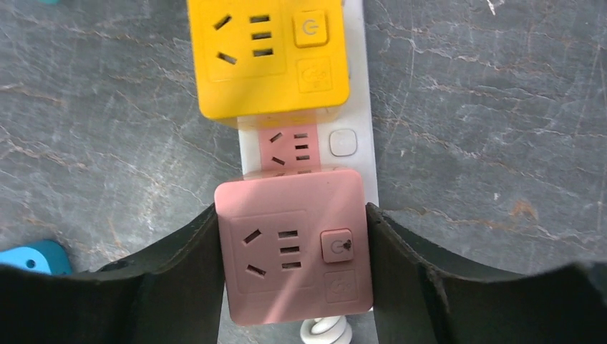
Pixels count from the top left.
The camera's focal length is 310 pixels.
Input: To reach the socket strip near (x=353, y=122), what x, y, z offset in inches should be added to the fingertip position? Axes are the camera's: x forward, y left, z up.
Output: 0.8, -1.2, 1.8
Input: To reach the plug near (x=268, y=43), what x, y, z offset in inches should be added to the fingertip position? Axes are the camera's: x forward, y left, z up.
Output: -1.3, 0.4, 2.6
